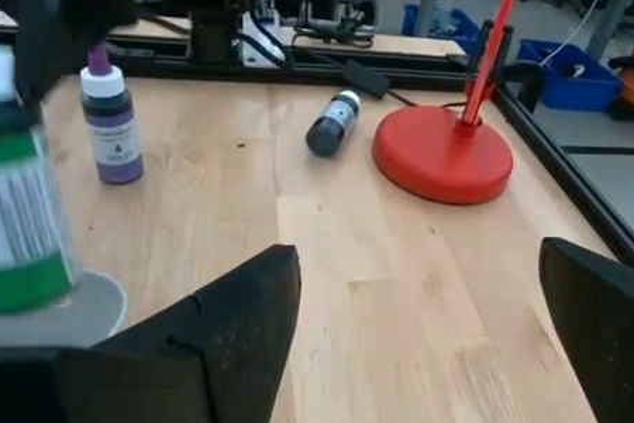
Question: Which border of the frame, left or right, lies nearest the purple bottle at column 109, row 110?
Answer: left

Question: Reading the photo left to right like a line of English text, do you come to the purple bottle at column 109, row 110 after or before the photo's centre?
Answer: before

